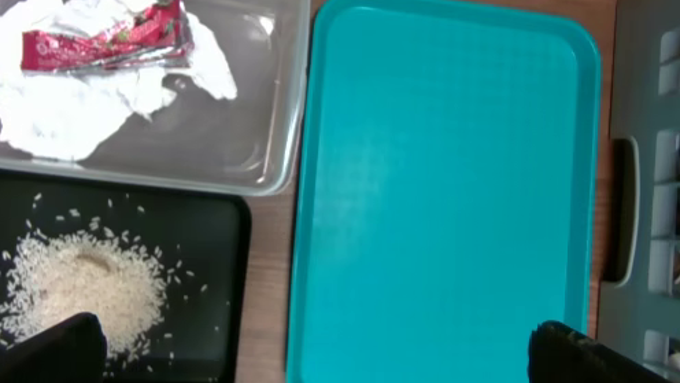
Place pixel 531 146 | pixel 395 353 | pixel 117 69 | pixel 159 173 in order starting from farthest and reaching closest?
pixel 531 146 → pixel 395 353 → pixel 159 173 → pixel 117 69

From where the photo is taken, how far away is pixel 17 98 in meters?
0.355

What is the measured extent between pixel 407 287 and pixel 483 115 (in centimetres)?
19.0

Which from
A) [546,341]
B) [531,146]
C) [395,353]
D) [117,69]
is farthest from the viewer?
[531,146]

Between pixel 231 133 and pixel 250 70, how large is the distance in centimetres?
6.2

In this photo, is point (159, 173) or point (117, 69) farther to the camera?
point (159, 173)

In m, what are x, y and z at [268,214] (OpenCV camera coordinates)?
(-0.068, 0.022, 0.418)

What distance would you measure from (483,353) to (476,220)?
13.4cm

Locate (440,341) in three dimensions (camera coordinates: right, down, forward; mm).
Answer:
(99, 148, 450)

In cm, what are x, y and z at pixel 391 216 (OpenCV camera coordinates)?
(5.0, 2.4, 44.1)

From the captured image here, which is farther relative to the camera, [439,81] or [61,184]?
[439,81]

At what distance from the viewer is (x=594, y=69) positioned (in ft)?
1.550

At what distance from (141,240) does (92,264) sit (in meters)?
0.046

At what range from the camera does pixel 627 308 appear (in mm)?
456

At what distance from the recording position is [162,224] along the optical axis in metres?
0.397

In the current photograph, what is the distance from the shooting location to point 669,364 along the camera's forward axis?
414mm

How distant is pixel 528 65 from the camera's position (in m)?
0.472

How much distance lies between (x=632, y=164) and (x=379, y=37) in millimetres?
288

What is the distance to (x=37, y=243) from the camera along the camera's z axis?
375 millimetres

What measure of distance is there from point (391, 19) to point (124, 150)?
28.4 centimetres

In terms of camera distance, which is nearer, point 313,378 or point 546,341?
point 546,341

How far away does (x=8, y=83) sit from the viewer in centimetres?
35.0

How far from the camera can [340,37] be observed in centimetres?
43.2
